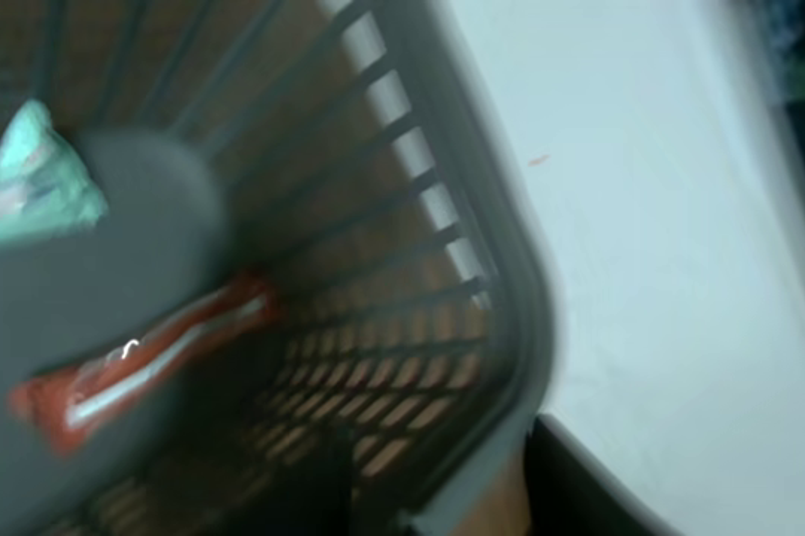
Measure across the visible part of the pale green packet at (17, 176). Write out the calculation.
Actual size ≈ 6.6 cm
Opposite edges: (6, 132), (33, 238)
Apparent size = √((33 - 6)² + (238 - 132)²) = 109 px
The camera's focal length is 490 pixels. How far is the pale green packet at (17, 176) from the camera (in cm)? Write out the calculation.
Depth = focal length · actual size / apparent size = 490 · 6.6 / 109 = 29.7 cm
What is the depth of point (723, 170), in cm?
43.7
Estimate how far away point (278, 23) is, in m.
0.295
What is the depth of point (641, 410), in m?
0.591
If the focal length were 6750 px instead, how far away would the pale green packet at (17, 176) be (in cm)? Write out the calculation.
Depth = focal length · actual size / apparent size = 6750 · 6.6 / 109 = 408.7 cm
